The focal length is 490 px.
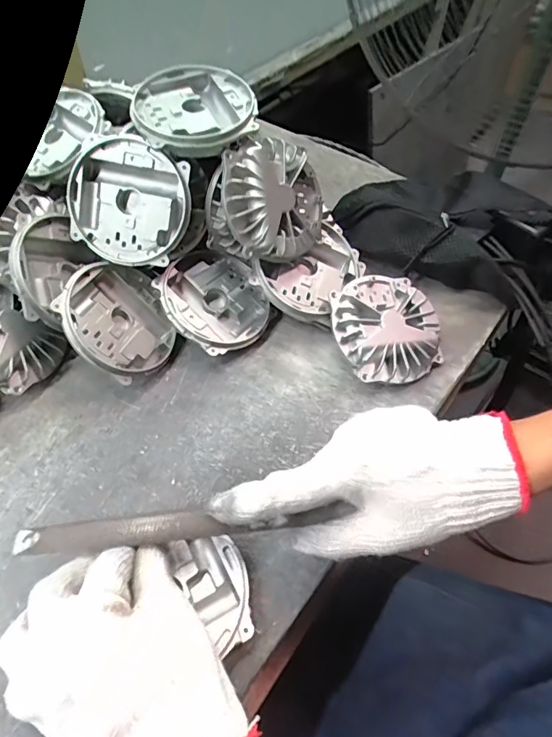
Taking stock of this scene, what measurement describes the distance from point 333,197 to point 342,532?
1.614 feet

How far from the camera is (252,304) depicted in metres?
0.503

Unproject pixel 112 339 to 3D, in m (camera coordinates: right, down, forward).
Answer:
(-0.146, -0.026, 0.437)

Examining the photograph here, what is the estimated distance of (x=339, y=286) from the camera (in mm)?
489

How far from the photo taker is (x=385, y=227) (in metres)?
0.537

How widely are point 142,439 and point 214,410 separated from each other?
0.067 m

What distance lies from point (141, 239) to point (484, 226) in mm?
366

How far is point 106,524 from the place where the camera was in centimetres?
33.3

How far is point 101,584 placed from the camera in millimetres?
293

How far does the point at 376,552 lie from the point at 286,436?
148 millimetres

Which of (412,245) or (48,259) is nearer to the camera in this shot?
(48,259)

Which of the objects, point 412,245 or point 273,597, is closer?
point 273,597

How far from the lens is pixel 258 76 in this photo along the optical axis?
965 mm

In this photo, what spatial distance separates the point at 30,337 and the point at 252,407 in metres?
0.212

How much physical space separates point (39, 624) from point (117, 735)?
7.9 cm

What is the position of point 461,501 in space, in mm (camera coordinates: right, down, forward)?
(109, 78, 289)

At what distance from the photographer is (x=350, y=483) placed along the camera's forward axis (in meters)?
0.293

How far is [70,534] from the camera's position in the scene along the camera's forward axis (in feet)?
1.089

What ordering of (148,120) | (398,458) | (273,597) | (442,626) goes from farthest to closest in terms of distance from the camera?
(442,626) → (148,120) → (273,597) → (398,458)

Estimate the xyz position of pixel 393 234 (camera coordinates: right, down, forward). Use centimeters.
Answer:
(12.9, -14.7, 53.5)

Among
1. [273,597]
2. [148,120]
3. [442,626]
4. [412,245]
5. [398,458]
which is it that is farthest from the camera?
[412,245]

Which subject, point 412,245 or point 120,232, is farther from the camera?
point 412,245

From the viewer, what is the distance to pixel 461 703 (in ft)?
1.284
